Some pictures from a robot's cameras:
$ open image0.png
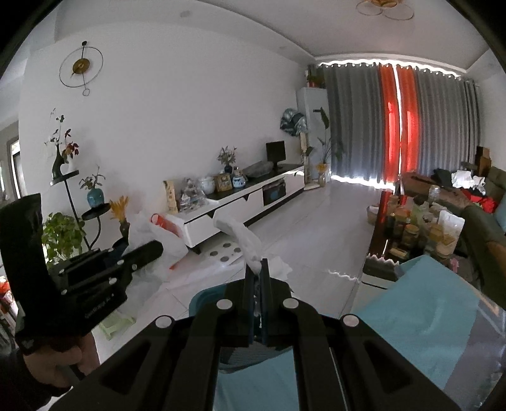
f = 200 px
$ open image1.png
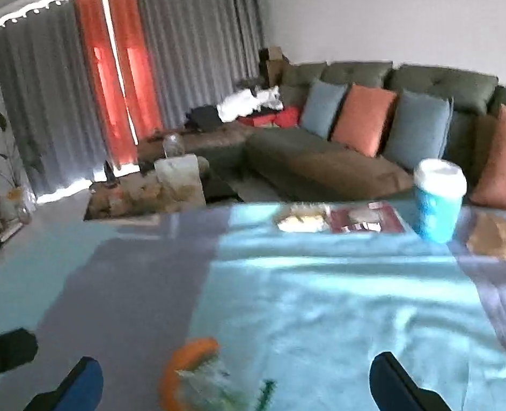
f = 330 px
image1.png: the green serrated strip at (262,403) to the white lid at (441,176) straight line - 27cm
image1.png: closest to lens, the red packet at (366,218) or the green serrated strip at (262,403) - the green serrated strip
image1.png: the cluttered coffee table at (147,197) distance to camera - 112cm
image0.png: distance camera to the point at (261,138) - 254cm
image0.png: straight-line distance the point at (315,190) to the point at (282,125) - 118cm
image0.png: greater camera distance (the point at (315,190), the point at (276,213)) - the point at (315,190)
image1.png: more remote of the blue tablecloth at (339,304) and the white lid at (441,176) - the white lid
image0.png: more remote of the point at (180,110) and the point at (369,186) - the point at (369,186)
